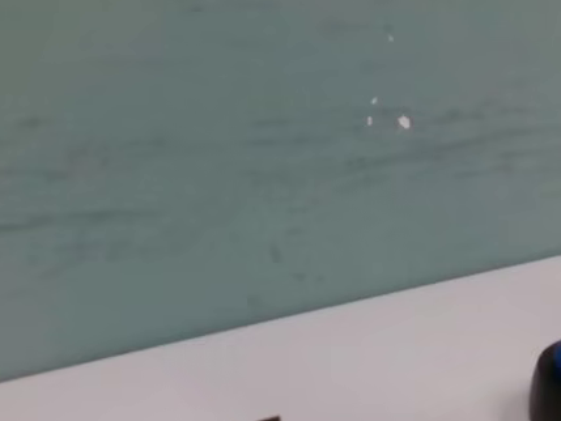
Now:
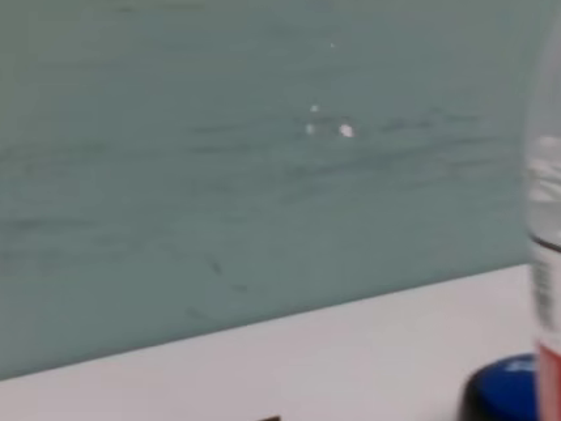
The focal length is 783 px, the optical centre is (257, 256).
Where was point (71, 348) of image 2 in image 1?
[140, 333]
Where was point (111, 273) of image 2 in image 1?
[179, 261]
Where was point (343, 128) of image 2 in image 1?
[401, 120]
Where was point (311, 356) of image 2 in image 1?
[374, 340]
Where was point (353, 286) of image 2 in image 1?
[409, 276]
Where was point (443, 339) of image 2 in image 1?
[503, 324]
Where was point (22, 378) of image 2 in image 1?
[95, 361]
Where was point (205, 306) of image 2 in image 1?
[267, 294]
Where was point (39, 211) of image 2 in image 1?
[113, 200]
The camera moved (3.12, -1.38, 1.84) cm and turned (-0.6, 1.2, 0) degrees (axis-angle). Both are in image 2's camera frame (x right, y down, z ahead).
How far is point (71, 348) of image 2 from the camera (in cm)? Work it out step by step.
In image 1: (140, 333)
Lens distortion: small
With the camera's turn undone = (140, 333) rotated by (0.6, -1.2, 0) degrees = (123, 325)
Parallax in x = 123 - 71 = 52 px
Pixels from centre = 123 - 257 = -134 px
Depth = (focal length * move right - pixels from centre * move ahead) / parallax = (783 * 3.12 - (-134) * 1.84) / 52 = (2442.96 - (-246.56)) / 52 = 2689.52 / 52 = 51.7 cm
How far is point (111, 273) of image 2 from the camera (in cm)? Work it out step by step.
In image 1: (179, 261)
Lens distortion: small
With the camera's turn undone = (179, 261) rotated by (0.6, -1.2, 0) degrees = (162, 253)
Parallax in x = 162 - 111 = 51 px
Pixels from centre = 162 - 257 = -95 px
Depth = (focal length * move right - pixels from centre * move ahead) / parallax = (783 * 3.12 - (-95) * 1.84) / 51 = (2442.96 - (-174.8)) / 51 = 2617.76 / 51 = 51.3 cm
